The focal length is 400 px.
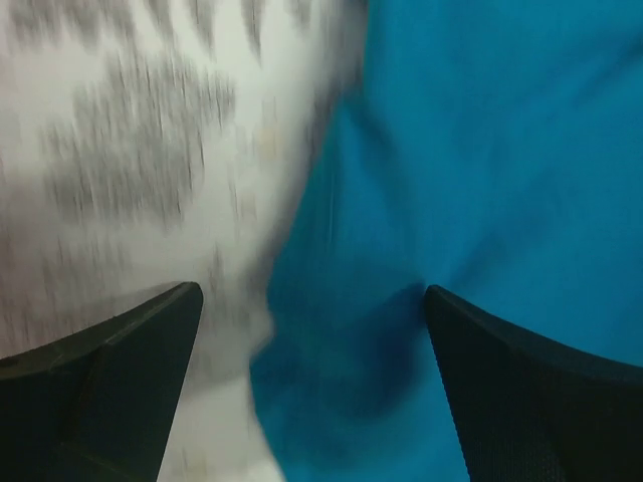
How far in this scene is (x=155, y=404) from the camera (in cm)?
10.9

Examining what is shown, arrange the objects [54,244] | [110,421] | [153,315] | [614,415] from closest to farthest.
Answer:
[614,415]
[110,421]
[153,315]
[54,244]

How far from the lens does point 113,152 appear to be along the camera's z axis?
13.1cm

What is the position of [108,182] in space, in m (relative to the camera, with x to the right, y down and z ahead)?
(-0.069, -0.021, 0.132)

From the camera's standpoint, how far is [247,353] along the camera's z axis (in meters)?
0.160

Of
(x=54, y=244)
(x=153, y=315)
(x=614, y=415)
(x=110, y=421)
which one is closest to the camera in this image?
(x=614, y=415)

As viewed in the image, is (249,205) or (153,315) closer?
(153,315)

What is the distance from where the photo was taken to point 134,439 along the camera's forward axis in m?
0.097

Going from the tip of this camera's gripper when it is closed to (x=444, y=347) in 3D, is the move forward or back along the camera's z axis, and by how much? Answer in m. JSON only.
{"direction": "back", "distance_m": 0.024}

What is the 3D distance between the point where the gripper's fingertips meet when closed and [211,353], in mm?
47

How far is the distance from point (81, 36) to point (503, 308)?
186 millimetres

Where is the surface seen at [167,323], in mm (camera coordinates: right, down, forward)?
(-44, 24, 118)

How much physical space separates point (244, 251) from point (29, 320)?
7.5cm

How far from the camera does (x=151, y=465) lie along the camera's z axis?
10.7 centimetres

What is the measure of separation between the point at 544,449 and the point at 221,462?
136mm

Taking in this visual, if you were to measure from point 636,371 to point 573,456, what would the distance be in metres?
0.021

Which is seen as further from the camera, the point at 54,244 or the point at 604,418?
the point at 54,244

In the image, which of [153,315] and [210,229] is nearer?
[153,315]

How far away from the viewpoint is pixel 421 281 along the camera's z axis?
0.482 feet

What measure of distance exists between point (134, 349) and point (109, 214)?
5.8 cm

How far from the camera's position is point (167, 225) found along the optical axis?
14.0 cm

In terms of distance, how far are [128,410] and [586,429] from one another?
9.3 cm

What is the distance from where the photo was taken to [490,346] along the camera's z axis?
0.093 meters

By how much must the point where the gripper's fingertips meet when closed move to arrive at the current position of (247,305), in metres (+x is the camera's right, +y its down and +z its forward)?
(-0.025, 0.006, 0.006)

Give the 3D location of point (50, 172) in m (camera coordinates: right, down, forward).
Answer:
(-0.085, -0.023, 0.126)

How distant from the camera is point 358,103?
0.131 m

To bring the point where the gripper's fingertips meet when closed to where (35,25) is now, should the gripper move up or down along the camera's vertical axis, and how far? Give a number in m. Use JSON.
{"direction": "up", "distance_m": 0.086}
